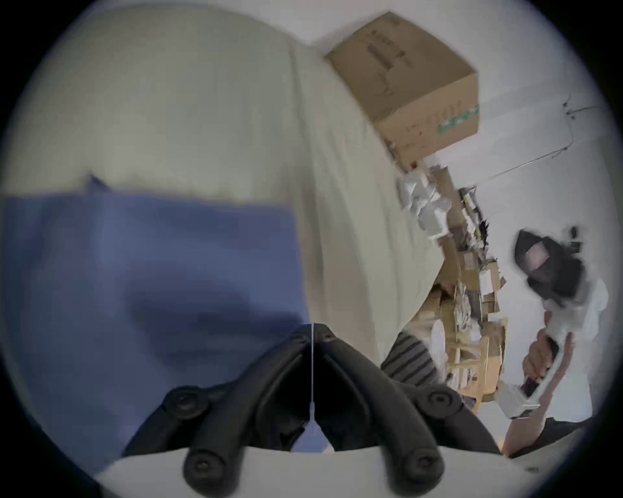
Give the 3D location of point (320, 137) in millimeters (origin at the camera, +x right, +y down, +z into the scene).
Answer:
(12, -165, 238)

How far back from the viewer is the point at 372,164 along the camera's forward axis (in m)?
0.375

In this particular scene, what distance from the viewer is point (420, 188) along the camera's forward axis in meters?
0.613

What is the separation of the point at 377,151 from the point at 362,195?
0.274 metres

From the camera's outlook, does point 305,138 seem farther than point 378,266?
No

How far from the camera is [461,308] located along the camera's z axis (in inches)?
33.56

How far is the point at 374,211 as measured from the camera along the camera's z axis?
0.983ft

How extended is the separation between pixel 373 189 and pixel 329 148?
129mm

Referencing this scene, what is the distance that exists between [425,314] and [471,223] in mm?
1391

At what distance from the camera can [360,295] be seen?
217mm

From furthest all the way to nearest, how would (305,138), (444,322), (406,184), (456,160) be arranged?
(456,160) > (444,322) > (406,184) > (305,138)

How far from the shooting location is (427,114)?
49.2 cm

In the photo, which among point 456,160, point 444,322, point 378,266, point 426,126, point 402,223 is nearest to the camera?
point 378,266

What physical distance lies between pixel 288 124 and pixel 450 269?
1.217 meters

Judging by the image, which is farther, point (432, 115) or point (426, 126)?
point (426, 126)

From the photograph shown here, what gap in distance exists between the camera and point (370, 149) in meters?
0.399

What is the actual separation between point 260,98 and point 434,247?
0.790 m

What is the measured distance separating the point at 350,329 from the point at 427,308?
1.041 metres

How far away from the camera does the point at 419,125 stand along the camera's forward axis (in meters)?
0.562

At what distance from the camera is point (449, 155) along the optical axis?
1.596 meters

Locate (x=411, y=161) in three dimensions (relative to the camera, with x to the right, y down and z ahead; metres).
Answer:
(0.571, -0.505, 0.876)

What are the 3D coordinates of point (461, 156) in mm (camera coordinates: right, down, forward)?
(1779, -1110, 1519)

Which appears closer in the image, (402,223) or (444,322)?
(402,223)
